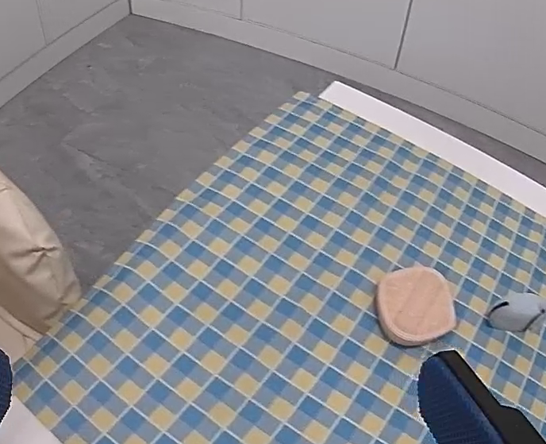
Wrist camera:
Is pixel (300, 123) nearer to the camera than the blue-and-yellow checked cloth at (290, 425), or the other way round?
The blue-and-yellow checked cloth at (290, 425).

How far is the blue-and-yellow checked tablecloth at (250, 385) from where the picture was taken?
32.6cm.

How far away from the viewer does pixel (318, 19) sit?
123.9cm.

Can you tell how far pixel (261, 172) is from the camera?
45.2cm.

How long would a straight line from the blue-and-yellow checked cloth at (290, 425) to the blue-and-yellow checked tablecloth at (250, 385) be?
4.0cm.

